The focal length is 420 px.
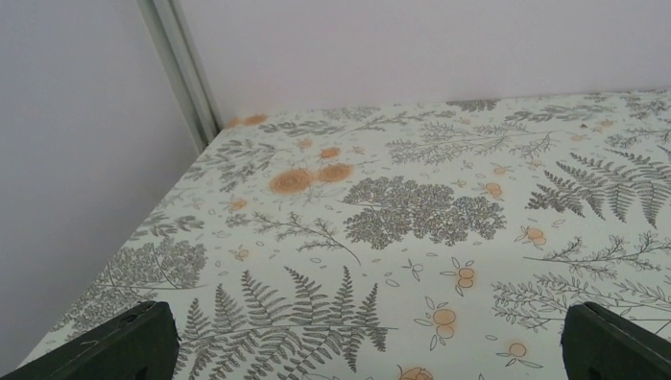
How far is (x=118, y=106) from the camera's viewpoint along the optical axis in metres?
0.404

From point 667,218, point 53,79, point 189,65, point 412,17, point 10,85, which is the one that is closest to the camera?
point 667,218

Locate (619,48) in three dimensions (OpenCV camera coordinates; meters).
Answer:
(0.291, -0.145, 0.399)

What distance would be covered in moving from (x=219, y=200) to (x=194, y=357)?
6.36 inches

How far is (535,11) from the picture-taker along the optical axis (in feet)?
1.300

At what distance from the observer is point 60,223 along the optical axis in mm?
343

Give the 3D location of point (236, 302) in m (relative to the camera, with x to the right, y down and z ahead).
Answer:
(-0.065, 0.074, 0.280)

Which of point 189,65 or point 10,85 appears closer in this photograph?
point 10,85

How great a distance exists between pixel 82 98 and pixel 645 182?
1.522ft

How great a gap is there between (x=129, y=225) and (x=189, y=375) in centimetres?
21.8

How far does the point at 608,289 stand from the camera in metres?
0.234

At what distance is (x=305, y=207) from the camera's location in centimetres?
35.2

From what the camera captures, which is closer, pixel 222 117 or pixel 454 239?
pixel 454 239

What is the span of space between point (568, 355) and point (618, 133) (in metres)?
0.348

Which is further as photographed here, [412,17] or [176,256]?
[412,17]

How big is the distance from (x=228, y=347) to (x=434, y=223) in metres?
0.163

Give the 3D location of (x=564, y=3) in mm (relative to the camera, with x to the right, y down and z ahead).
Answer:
(225, -183, 385)

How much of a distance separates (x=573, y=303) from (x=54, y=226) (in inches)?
14.68

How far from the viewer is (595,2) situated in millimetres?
379

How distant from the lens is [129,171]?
0.415m

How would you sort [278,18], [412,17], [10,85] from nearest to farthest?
1. [10,85]
2. [412,17]
3. [278,18]

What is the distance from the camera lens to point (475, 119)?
42.5 cm

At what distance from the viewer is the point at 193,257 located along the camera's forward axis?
0.326 m
